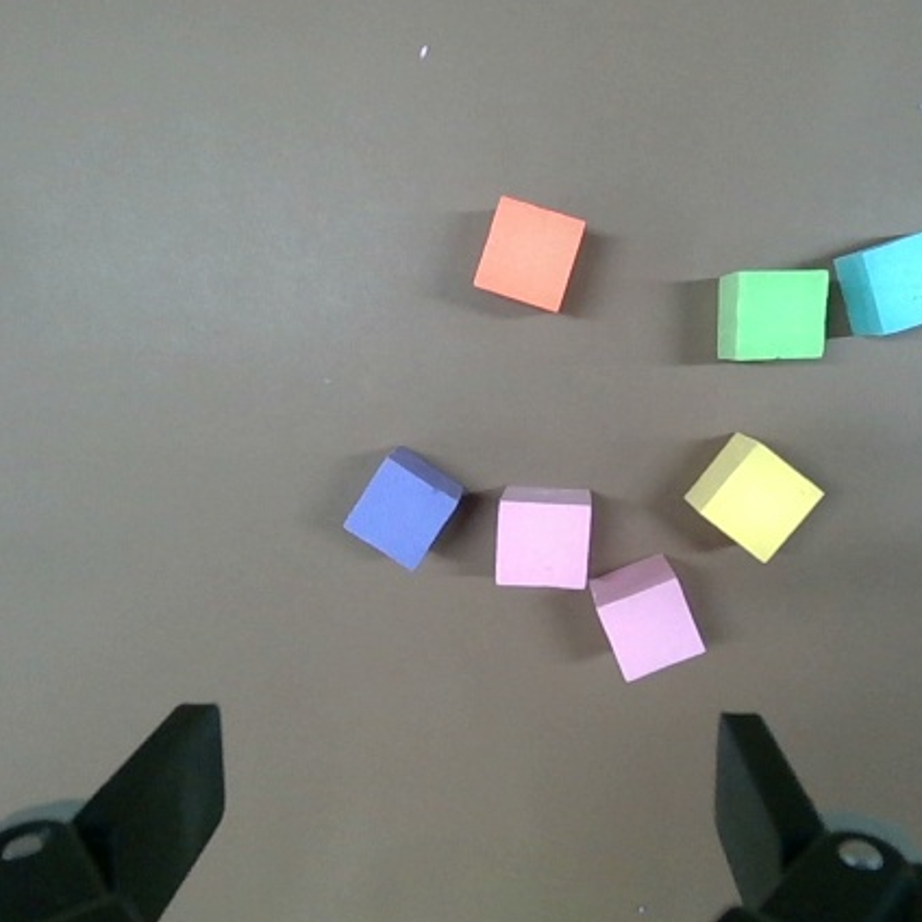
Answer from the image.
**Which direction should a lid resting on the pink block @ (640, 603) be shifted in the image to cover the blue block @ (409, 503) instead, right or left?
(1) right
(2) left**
(2)

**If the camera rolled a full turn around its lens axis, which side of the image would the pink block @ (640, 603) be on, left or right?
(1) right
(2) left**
(1)

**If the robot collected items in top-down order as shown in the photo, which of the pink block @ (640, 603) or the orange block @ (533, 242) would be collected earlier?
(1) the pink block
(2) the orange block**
(2)

